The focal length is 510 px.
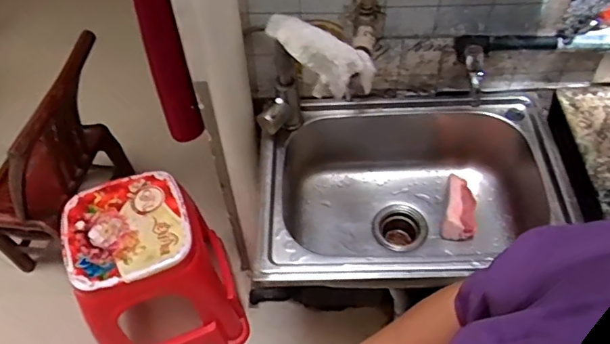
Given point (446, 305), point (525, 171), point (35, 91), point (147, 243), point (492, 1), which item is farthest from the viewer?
point (35, 91)

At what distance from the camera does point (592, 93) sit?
3.154ft

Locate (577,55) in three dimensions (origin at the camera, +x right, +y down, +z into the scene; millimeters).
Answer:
(483, -206, 907)

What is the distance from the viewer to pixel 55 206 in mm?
1381

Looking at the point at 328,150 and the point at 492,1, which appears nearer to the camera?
the point at 492,1

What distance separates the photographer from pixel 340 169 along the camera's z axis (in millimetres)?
1093

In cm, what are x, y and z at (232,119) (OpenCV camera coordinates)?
(-13.4, -9.8, 95.4)

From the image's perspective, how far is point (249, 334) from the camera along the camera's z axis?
4.744 ft

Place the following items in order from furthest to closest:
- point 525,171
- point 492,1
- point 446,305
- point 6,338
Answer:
point 6,338, point 525,171, point 492,1, point 446,305

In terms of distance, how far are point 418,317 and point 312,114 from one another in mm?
532

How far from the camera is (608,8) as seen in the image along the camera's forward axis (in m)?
0.88

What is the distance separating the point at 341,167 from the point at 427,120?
20.5cm

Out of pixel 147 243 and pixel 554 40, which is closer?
pixel 554 40

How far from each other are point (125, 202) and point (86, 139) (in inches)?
17.21

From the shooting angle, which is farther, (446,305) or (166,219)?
(166,219)

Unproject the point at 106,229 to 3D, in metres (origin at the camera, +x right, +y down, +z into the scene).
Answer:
(-0.449, 0.129, 1.160)

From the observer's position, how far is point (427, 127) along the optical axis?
1020 millimetres

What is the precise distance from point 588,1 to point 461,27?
8.08 inches

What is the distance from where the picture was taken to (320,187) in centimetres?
108.8

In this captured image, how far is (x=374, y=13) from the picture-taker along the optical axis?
2.754 feet

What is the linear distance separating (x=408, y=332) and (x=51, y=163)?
1.10 m

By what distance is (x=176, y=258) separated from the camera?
112.0 centimetres

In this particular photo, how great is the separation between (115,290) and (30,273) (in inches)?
24.61
